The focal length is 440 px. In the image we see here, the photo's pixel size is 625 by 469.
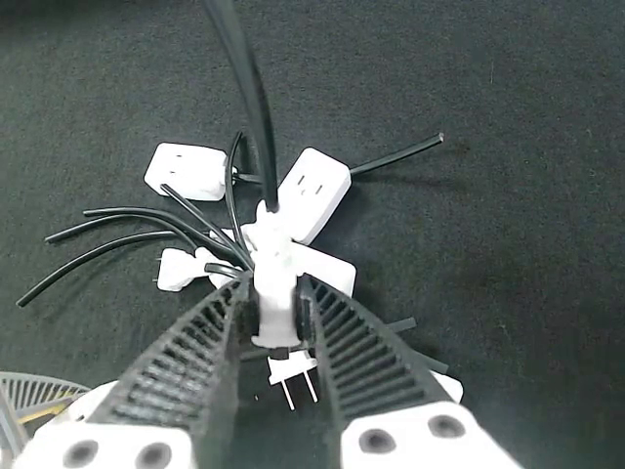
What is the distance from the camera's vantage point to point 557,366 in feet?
0.645

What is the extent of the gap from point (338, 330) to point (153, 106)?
274mm

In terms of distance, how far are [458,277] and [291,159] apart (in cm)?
12.2

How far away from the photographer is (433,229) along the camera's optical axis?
0.236m

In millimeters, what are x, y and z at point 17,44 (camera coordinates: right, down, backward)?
(-262, -165, -400)

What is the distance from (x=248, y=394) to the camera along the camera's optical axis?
0.225 metres

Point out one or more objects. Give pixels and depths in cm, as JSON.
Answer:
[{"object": "white two-prong plug", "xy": [273, 317], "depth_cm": 13.2}]

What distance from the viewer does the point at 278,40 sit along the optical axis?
32.2cm

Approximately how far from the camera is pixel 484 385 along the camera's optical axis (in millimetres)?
201

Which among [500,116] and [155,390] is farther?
[500,116]

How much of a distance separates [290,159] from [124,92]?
0.156 m

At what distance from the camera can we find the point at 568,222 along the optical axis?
22.1cm

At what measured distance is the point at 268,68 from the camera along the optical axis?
31.4 cm

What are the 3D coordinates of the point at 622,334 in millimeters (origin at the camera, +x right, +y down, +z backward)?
(139, 47, -195)

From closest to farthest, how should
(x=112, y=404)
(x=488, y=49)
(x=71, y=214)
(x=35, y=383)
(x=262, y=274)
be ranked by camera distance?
1. (x=112, y=404)
2. (x=262, y=274)
3. (x=35, y=383)
4. (x=488, y=49)
5. (x=71, y=214)

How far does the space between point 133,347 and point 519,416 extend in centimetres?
19.9

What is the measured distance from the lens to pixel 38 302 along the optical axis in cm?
28.1

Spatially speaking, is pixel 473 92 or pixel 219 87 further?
pixel 219 87
